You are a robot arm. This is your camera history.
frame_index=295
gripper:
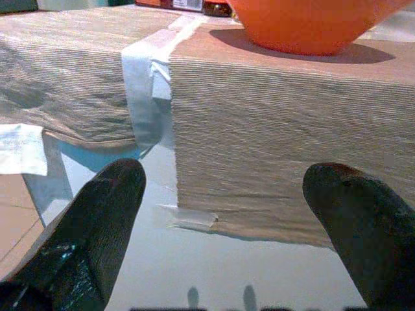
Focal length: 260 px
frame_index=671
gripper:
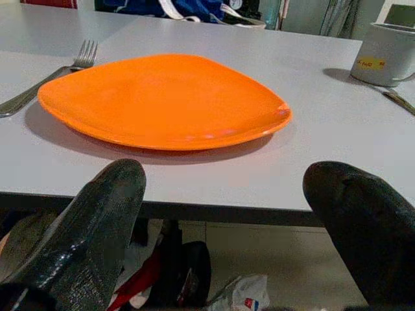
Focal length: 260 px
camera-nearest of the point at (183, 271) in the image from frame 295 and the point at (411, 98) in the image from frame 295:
The point at (411, 98) in the image from frame 295
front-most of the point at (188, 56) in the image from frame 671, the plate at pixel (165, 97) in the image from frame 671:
The plate at pixel (165, 97) in the image from frame 671
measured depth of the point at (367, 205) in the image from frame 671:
7.1 centimetres
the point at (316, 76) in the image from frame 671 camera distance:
41.9 centimetres
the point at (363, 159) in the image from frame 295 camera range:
21.6 centimetres
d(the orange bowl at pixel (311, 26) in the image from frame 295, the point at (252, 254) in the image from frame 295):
25.6 centimetres
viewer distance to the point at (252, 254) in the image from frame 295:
32.3 centimetres
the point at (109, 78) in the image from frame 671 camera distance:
30.0 centimetres
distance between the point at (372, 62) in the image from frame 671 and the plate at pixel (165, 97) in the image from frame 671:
33.4 centimetres
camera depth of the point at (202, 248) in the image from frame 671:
79.4 centimetres
